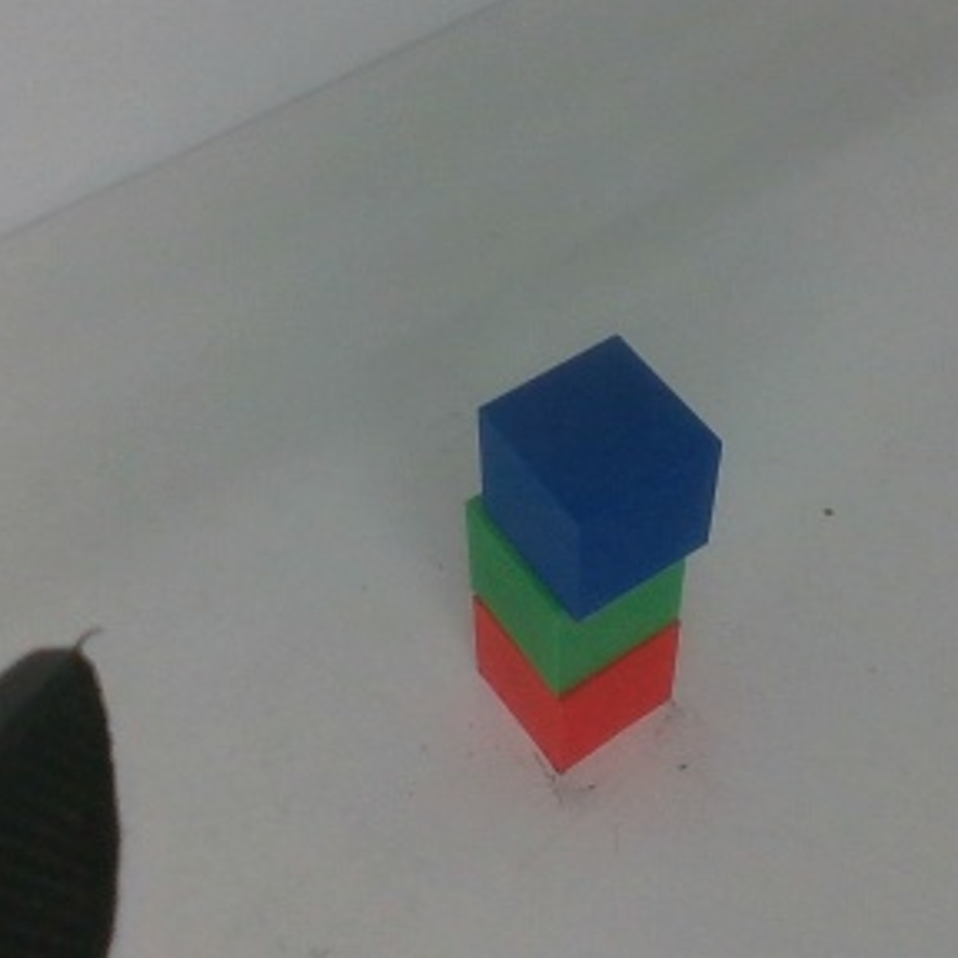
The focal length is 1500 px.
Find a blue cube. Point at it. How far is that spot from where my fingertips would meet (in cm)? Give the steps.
Where the fingertips would meet: at (571, 752), depth ~ 11.9 cm
Blue cube: at (600, 457), depth ~ 41.6 cm
Forward = object depth - fingertip depth = 41.6 - 11.9 = 29.7 cm
Right of the fingertips ~ 1.8 cm
Down from the fingertips ~ -0.4 cm
Straight-line distance = sqrt(forward**2 + right**2 + down**2) = sqrt(29.7**2 + 1.8**2 + (-0.4)**2) = 29.8 cm
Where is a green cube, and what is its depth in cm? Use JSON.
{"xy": [570, 646], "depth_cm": 45.9}
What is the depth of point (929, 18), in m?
0.784
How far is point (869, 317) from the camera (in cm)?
65.1
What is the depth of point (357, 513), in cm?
60.0
